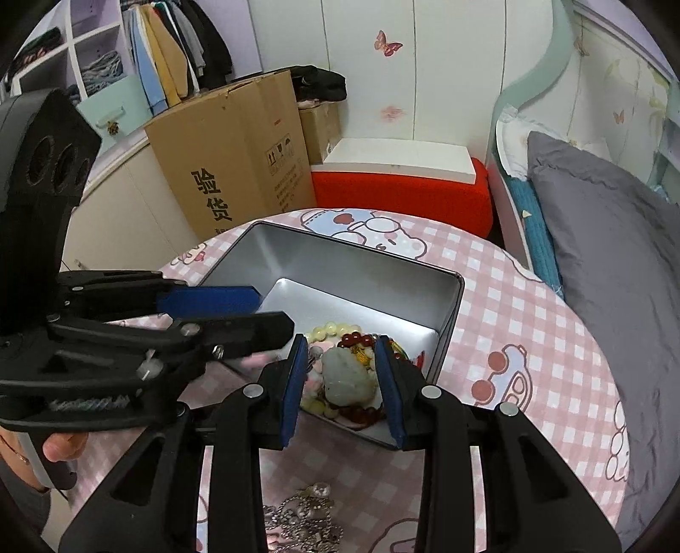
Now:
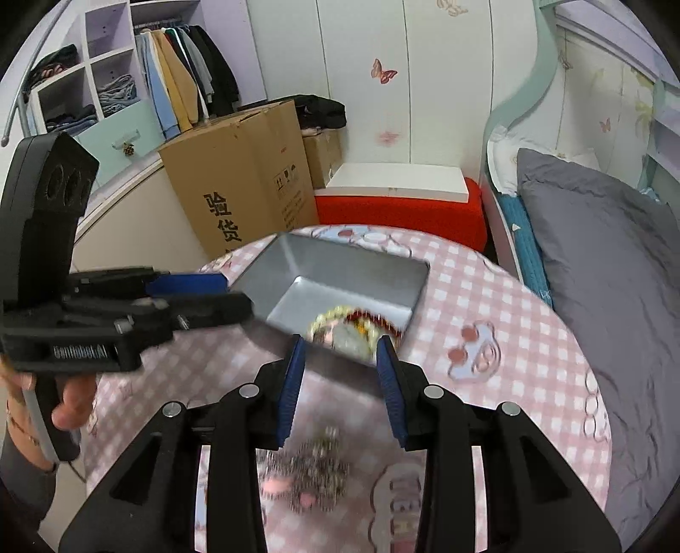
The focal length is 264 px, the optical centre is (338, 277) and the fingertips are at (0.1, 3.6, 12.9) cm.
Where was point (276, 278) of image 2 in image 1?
[256, 278]
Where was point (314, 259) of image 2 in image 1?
[302, 258]
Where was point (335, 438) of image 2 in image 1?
[326, 496]
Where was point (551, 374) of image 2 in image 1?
[583, 410]
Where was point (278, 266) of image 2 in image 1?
[257, 263]
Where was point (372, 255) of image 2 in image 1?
[380, 258]
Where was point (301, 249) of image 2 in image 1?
[285, 245]
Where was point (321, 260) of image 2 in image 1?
[311, 259]
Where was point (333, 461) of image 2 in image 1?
[323, 523]
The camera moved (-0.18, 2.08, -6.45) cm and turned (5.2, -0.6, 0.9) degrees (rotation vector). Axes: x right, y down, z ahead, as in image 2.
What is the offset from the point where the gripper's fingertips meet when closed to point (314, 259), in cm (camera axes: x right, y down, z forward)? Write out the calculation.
Match in image 1: (302, 258)
Lens distortion: small
With the camera's turn undone = (302, 258) rotated by (-5.2, 0.6, -0.9) degrees = (305, 283)
Disparity in y = 283 − 259 = 24 px
Pixels from centre = 283 − 277 = 6 px
Depth = (focal length × move down − pixels from centre × move ahead) / disparity = (264 × 2.08 − 6 × (-6.45)) / 24 = (549.12 − (-38.7)) / 24 = 587.82 / 24 = 24.5 cm
Right of the camera = (x − centre x) × depth / focal length = (314 − 338) × 24.5 / 264 = -2.2 cm
Down from the camera = (y − centre y) × depth / focal length = (259 − 277) × 24.5 / 264 = -1.7 cm
Offset = (right, down, depth) − fingertips = (-2.2, -1.7, 24.5) − (0.1, 3.6, 12.9) = (-2.3, -5.3, 11.6) cm
If I closed now, would that point be between the fingertips? no
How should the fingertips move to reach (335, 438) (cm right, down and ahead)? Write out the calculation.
Match in image 1: (326, 496)
Lens distortion: too large to triangulate
Depth ≈ 17.0 cm
Right of the camera ≈ -0.2 cm
Down from the camera ≈ 12.0 cm
Offset = (right, down, depth) − fingertips = (-0.2, 12.0, 17.0) − (0.1, 3.6, 12.9) = (-0.3, 8.4, 4.1) cm
If I closed now, would that point be between the fingertips? no
